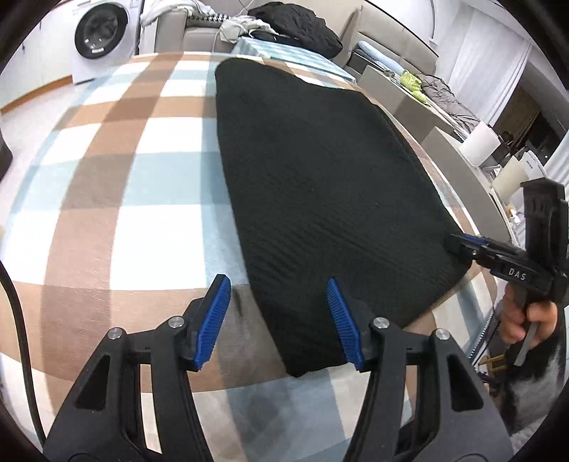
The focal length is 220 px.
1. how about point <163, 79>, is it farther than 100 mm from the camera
yes
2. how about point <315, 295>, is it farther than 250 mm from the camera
no
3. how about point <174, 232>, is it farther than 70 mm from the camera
yes
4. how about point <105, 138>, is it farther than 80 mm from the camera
yes
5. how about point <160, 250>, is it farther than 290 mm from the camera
no
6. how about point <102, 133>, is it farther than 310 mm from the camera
no
